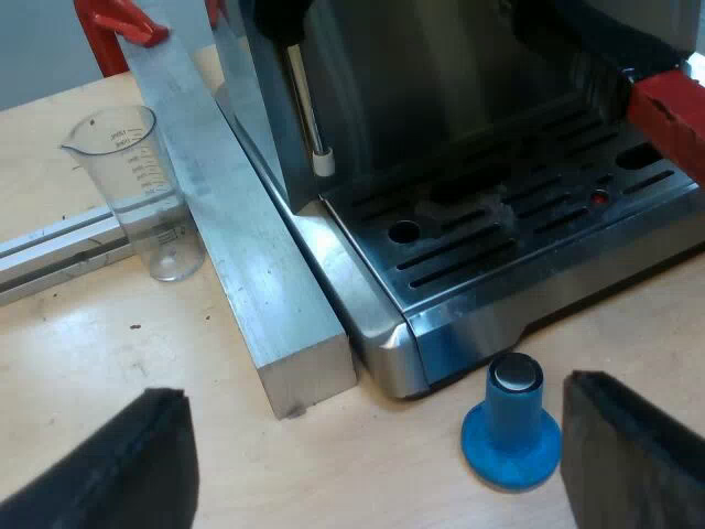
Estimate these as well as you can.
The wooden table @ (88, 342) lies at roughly 44.3 cm from the camera.
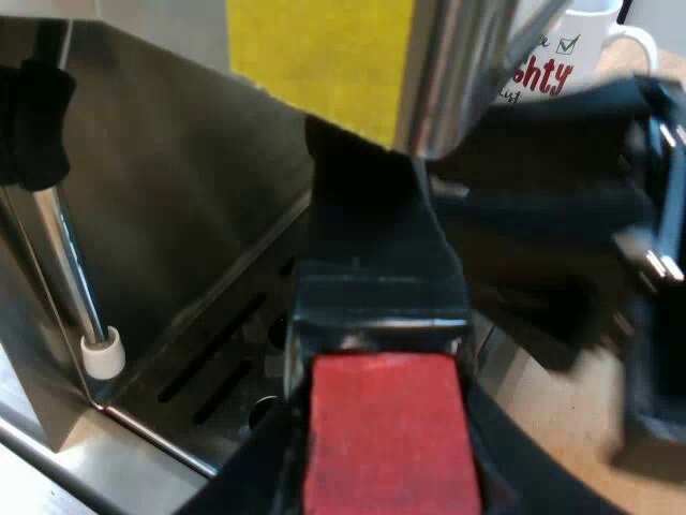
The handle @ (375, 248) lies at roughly 9.1 cm from the camera.
